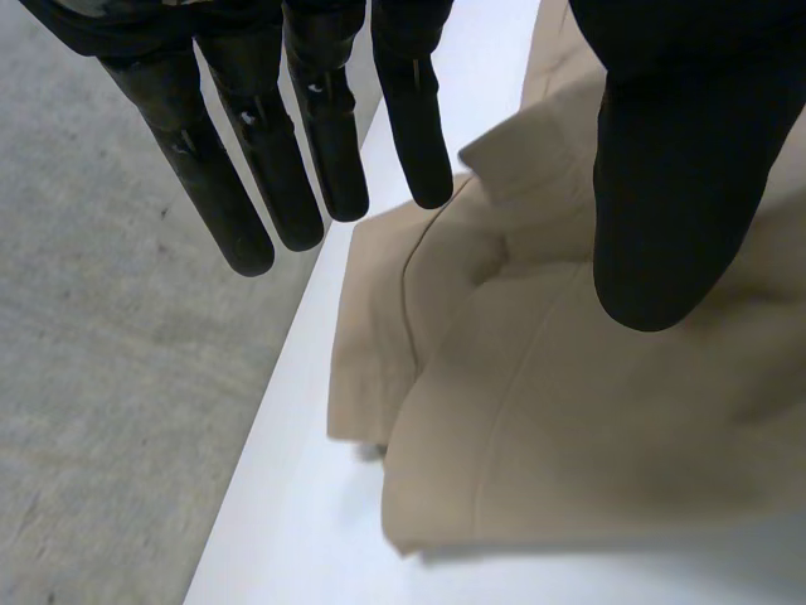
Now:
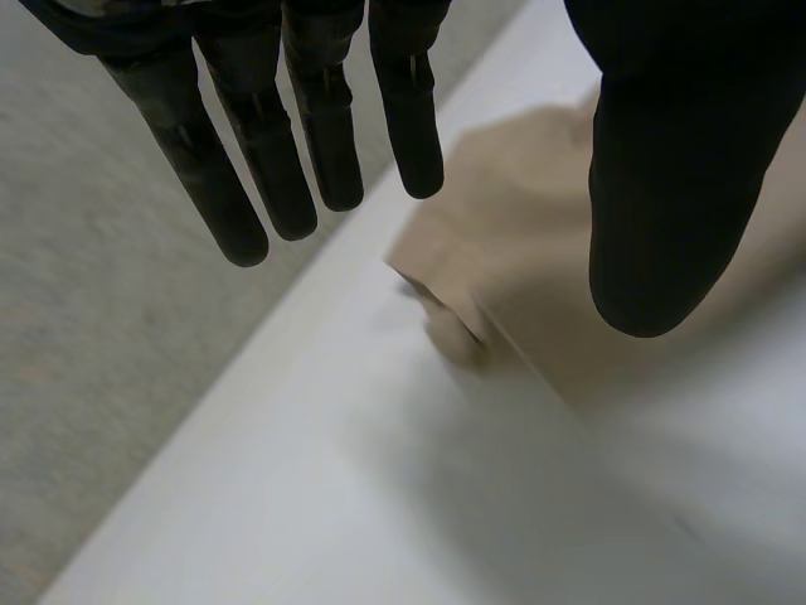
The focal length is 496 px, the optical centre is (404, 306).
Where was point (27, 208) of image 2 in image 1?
out of view
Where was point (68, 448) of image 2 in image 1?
out of view
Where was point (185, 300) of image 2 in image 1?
[104, 552]
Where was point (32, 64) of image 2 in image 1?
out of view
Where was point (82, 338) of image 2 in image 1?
out of view
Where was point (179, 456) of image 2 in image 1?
out of view
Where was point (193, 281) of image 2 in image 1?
[108, 523]
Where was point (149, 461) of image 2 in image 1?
out of view
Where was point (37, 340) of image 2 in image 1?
out of view
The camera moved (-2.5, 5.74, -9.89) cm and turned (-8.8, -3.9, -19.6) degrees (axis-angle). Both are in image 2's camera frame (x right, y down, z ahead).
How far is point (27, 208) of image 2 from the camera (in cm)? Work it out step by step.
In image 1: out of view, so can't triangulate
Depth by eye ~ 47.7 cm
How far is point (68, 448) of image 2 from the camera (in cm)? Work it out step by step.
In image 1: out of view, so can't triangulate
Depth by eye ~ 51.0 cm
